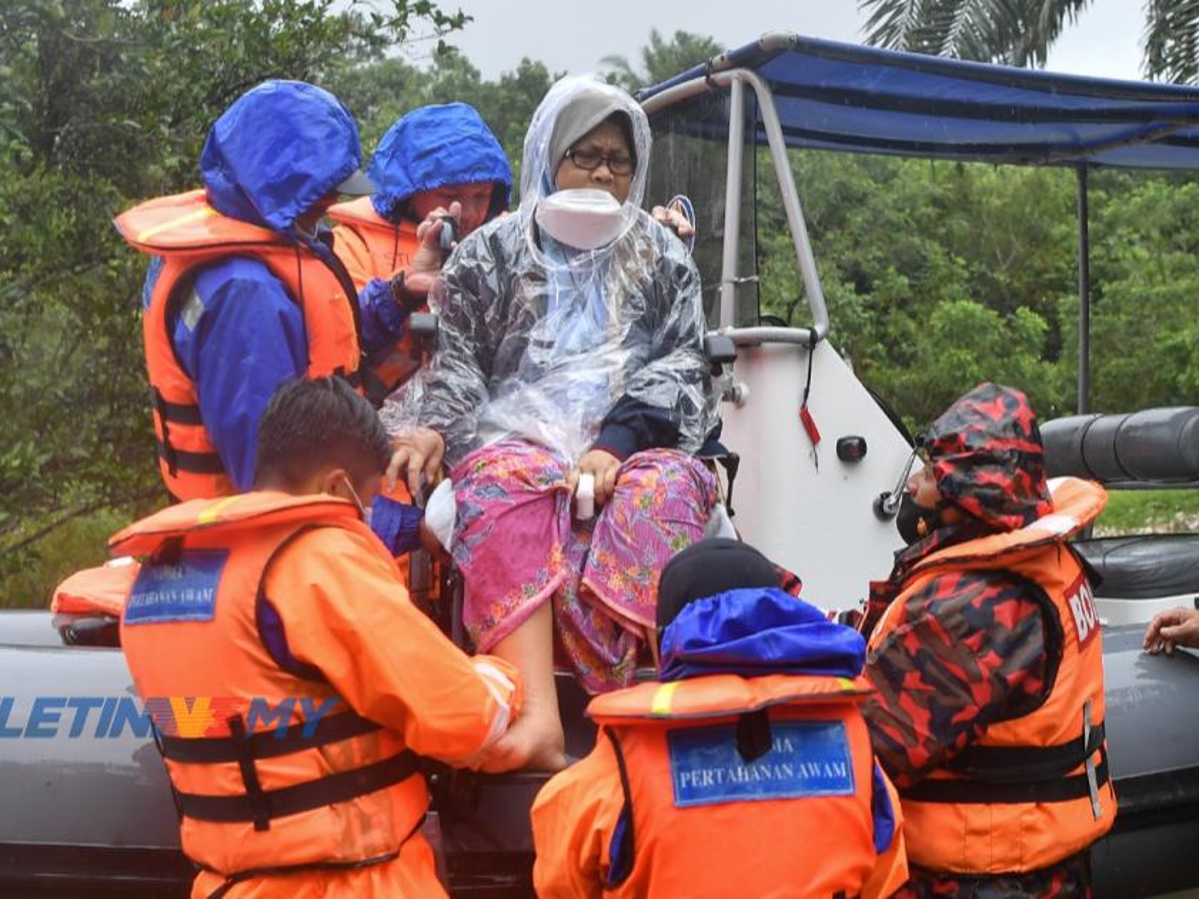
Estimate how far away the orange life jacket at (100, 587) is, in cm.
302.0
